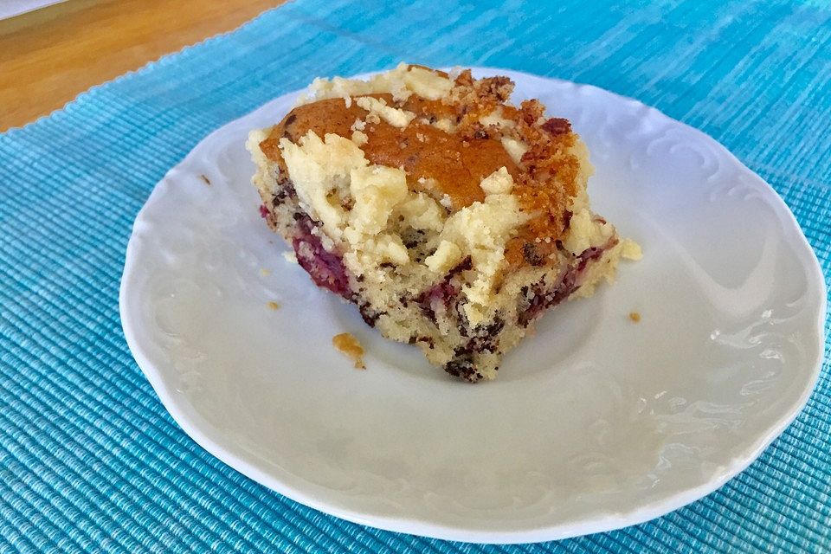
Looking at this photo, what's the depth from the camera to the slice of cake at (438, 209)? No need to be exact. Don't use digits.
Twenty centimetres
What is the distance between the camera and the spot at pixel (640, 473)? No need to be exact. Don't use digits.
Eighteen centimetres
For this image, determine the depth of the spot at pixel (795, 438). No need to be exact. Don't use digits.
Twenty centimetres
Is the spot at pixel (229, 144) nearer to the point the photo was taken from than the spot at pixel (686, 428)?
No
